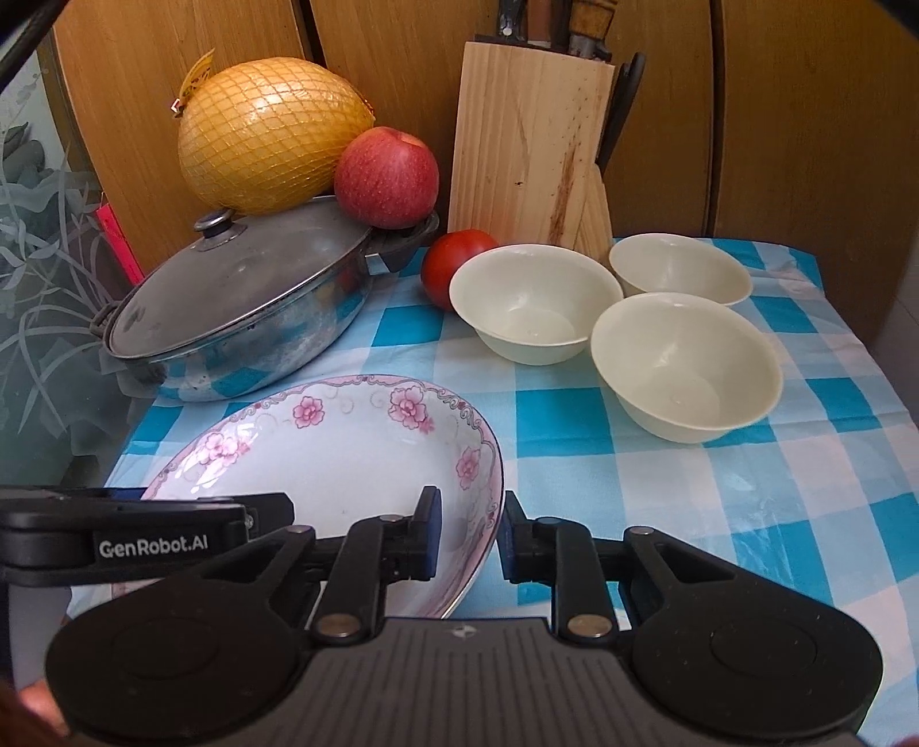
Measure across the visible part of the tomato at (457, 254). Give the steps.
Real size: about 6.6 cm
Endpoints: (428, 296), (476, 229)
Size in pixels = sqrt((476 - 428)^2 + (296 - 229)^2) = 82 px
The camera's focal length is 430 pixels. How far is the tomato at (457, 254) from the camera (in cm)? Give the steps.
Distance from the camera = focal length * real size / size in pixels = 430 * 6.6 / 82 = 34.6 cm
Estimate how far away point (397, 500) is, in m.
0.180
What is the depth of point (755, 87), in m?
0.259
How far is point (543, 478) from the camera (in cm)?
22.7
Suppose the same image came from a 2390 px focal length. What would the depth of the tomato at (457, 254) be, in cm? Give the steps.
Distance from the camera = focal length * real size / size in pixels = 2390 * 6.6 / 82 = 192.4 cm
